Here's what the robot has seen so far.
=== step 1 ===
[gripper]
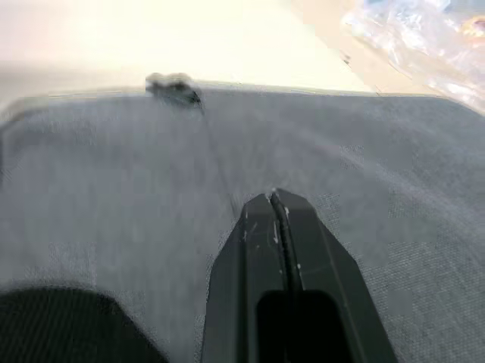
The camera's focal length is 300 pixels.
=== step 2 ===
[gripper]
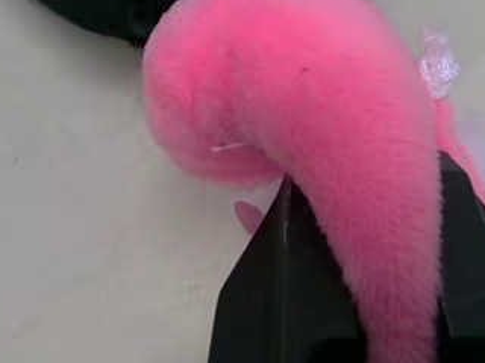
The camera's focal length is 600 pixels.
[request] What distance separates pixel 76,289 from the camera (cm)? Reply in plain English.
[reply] From the lens, pixel 76,289 is about 14.8 cm away.
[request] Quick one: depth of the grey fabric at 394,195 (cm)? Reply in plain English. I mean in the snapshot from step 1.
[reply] The range from the camera to the grey fabric at 394,195 is 11.2 cm.
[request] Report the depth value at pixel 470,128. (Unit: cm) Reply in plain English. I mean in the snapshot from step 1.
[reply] Pixel 470,128 lies at roughly 17.3 cm from the camera.
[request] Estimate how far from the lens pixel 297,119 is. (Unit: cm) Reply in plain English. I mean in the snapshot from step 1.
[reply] The distance between the lens and pixel 297,119 is 14.7 cm.
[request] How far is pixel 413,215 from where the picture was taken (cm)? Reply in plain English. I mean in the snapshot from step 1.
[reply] Pixel 413,215 is at a depth of 10.6 cm.
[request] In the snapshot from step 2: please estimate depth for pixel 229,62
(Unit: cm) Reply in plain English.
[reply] The distance between the camera and pixel 229,62 comes out to 7.9 cm.
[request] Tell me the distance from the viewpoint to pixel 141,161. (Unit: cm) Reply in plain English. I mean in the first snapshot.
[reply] Seen from the camera, pixel 141,161 lies at a depth of 11.5 cm.
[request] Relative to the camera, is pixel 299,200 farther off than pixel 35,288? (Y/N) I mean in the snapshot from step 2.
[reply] N.
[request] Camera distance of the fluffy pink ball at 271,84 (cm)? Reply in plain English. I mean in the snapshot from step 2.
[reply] The depth of the fluffy pink ball at 271,84 is 7.0 cm.
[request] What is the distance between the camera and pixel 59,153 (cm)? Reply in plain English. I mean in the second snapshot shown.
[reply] Pixel 59,153 sits 15.6 cm from the camera.
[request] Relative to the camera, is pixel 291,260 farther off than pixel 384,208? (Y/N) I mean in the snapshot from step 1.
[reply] N.
